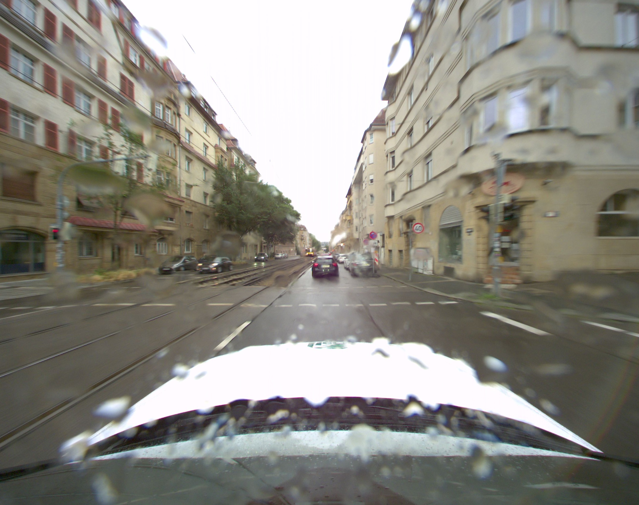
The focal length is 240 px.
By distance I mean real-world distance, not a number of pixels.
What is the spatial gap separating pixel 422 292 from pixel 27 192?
69.6ft

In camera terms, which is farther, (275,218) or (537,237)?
(275,218)

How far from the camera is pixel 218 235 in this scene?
36.6 m

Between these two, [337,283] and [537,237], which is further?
[337,283]

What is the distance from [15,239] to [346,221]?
67600mm

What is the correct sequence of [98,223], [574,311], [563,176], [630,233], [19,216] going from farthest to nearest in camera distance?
[98,223], [19,216], [630,233], [563,176], [574,311]

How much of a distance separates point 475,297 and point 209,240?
3369cm

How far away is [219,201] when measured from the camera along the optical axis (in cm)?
2822

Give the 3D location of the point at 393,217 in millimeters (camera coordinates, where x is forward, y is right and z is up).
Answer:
(23200, 6740, 3181)

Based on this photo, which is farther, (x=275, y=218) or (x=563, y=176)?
(x=275, y=218)

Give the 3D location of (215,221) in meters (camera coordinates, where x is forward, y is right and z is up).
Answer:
(35.50, -16.17, 4.30)

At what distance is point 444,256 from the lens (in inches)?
536

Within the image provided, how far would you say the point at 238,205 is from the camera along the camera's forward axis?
96.4 feet

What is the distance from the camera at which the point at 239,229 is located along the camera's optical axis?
110 ft

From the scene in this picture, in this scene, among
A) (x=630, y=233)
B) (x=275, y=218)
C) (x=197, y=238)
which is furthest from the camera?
(x=275, y=218)

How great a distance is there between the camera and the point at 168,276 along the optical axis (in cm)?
1773

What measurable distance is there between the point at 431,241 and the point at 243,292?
36.7ft

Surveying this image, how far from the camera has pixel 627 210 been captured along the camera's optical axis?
9.13m

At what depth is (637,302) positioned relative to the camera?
5.70 meters

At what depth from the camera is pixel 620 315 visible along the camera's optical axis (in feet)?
16.1

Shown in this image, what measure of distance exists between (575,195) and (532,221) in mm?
1852

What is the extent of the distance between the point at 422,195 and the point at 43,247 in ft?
78.3

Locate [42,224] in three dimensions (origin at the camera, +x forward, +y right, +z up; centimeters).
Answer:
(1386, -1634, 153)
